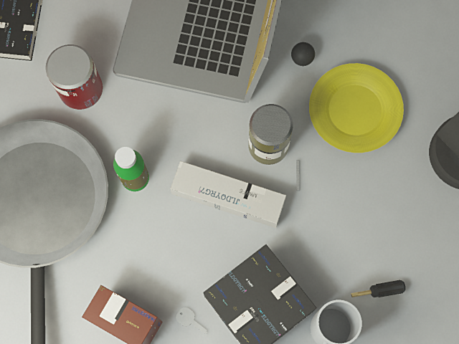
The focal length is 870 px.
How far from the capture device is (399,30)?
148.1 cm

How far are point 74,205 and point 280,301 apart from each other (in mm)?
371

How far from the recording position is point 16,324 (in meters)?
1.366

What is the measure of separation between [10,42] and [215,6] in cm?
34.9

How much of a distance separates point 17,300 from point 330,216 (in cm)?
51.4

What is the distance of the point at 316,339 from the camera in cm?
132.1

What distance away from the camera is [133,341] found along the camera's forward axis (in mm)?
1265

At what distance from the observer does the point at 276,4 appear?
4.124 ft

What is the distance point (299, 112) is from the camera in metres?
1.447

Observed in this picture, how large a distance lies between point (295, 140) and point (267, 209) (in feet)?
0.452

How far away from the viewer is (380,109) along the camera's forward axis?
144.3cm

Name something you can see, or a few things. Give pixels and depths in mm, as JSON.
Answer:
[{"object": "can", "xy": [270, 134], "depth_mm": 1311}, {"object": "screwdriver", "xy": [384, 289], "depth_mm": 1354}]

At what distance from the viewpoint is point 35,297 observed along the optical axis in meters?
1.322

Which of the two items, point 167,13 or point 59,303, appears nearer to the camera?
point 59,303

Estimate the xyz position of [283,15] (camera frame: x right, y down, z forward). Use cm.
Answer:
(9.2, -26.7, 149.0)

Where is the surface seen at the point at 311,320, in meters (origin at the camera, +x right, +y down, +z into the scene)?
(0.128, 0.232, 1.359)
